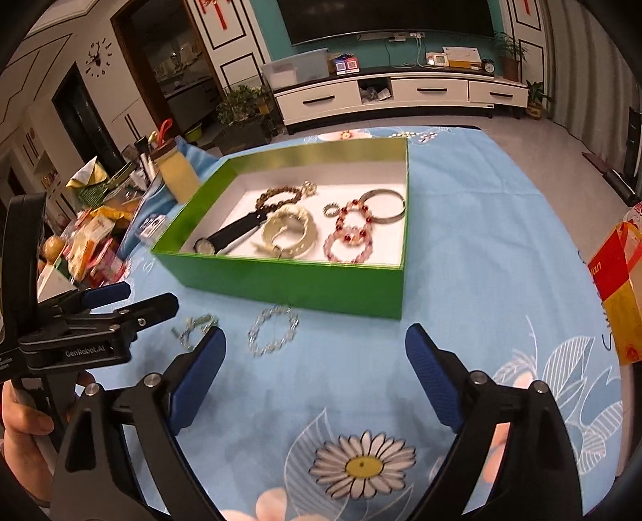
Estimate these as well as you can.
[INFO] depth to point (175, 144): 399 mm
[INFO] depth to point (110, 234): 378 mm
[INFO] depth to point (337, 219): 286 mm
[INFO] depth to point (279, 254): 269 mm
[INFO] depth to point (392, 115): 1562 mm
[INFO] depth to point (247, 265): 192 mm
